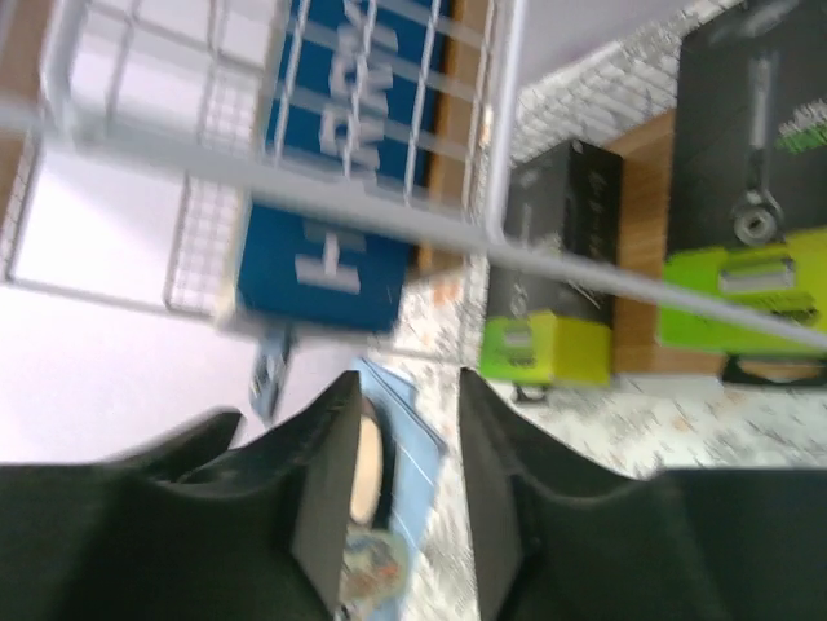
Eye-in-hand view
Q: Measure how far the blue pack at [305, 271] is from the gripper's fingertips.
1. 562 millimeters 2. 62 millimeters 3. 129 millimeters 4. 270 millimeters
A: 2.
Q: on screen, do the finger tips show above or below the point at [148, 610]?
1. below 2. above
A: 2.
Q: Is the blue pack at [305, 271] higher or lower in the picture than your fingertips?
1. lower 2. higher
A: 2.
